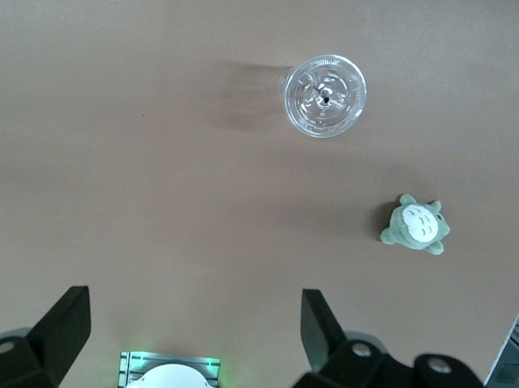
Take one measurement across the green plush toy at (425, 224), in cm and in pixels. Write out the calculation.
Physical size ≈ 10.2 cm
Edge pixels: (391, 217), (449, 230)
Size in pixels = √((449 - 391)² + (230 - 217)²) = 59 px
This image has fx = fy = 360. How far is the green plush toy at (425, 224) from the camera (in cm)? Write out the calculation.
Distance from the camera = focal length · physical size / size in pixels = 360 · 10.2 / 59 = 62.2 cm
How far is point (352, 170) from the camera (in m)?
0.61
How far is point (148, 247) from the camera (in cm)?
63.5
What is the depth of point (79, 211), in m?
0.61
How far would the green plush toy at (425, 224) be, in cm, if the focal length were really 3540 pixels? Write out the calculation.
Distance from the camera = focal length · physical size / size in pixels = 3540 · 10.2 / 59 = 612.0 cm
